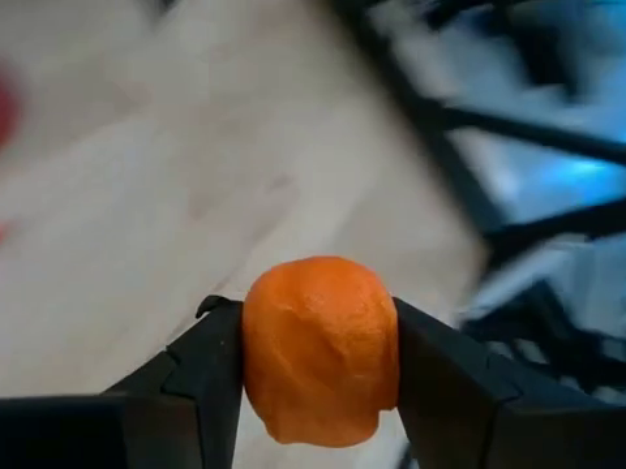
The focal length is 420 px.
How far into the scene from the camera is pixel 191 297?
0.961 ft

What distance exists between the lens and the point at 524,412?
0.06m

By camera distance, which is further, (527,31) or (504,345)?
(527,31)

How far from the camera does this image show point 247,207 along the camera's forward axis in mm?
345

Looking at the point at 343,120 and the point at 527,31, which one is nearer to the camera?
the point at 343,120

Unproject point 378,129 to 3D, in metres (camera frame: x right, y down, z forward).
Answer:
(0.074, -0.120, 0.493)

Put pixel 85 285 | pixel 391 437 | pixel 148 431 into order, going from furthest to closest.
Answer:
1. pixel 391 437
2. pixel 85 285
3. pixel 148 431

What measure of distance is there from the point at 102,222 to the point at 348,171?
0.25 meters

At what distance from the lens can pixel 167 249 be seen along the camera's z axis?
0.29 metres

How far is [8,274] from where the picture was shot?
224 millimetres

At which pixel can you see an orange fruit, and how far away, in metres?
(320, 351), 0.086 metres

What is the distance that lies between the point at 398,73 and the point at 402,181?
0.424 ft

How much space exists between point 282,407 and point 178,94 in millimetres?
304

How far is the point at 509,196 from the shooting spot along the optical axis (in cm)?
62.6

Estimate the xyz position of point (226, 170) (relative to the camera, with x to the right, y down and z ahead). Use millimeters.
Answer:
(-72, -53, 342)

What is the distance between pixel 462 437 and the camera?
2.83 inches

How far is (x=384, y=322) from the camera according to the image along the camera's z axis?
0.300 ft

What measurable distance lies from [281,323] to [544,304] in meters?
0.61
